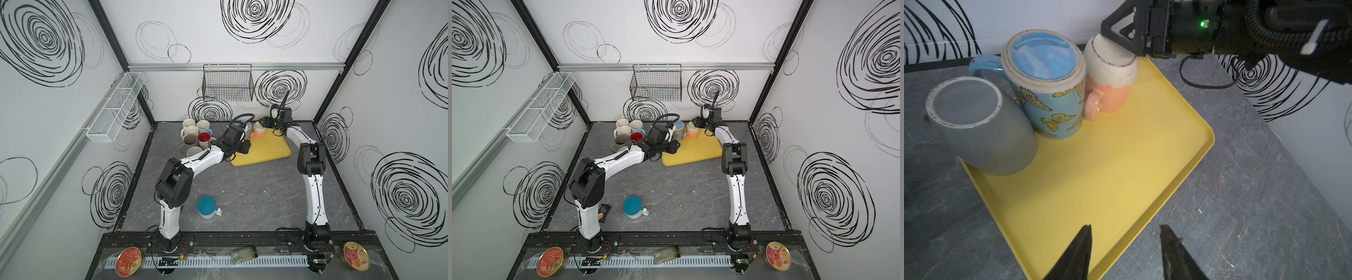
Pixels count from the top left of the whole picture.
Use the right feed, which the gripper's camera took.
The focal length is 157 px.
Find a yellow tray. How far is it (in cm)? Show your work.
Pixel: (1109, 181)
Edge pixels: (1003, 235), (1203, 119)
Apparent size = √((1203 - 1003)² + (235 - 119)²) = 231 px
True size ≈ 38.6 cm
Distance = focal length · true size / apparent size = 157 · 38.6 / 231 = 26.2 cm
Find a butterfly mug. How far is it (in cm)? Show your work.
Pixel: (1049, 97)
Edge pixels: (1018, 102), (1071, 41)
Apparent size = √((1071 - 1018)² + (102 - 41)²) = 81 px
True size ≈ 9.0 cm
Distance = focal length · true size / apparent size = 157 · 9.0 / 81 = 17.4 cm
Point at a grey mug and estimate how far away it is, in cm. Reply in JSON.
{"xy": [984, 136], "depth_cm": 14.1}
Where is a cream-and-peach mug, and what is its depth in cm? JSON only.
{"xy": [1112, 82], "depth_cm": 23.4}
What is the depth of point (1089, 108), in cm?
24.2
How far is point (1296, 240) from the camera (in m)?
0.313
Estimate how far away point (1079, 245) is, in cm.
7.4
